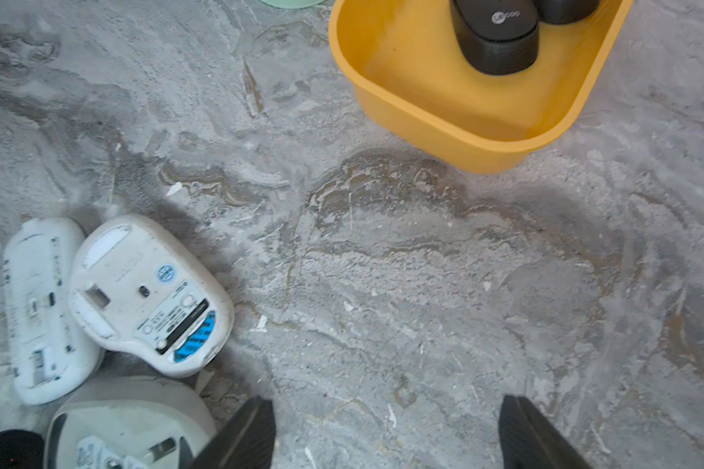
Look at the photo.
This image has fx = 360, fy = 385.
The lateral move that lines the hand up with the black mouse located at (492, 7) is 7.4 cm to the right.
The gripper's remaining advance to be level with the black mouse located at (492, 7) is 24.4 cm.
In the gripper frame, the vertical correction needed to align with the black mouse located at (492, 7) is 9.1 cm up.
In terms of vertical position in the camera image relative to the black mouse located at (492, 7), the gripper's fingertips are further down.
